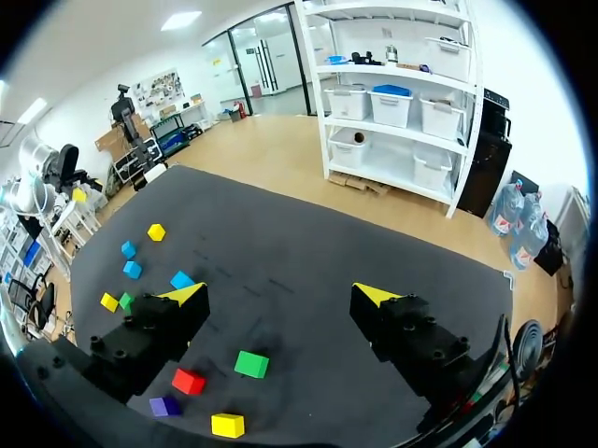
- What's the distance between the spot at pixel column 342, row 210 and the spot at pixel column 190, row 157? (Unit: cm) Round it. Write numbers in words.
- two hundred sixty-one centimetres
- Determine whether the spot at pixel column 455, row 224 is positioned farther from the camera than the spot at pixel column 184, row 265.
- yes
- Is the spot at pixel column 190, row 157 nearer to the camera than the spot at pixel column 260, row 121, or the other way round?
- the spot at pixel column 190, row 157
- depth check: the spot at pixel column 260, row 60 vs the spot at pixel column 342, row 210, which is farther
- the spot at pixel column 260, row 60
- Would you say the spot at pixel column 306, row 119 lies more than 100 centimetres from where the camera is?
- yes
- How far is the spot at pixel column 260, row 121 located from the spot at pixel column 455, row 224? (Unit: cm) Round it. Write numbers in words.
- three hundred thirty-nine centimetres
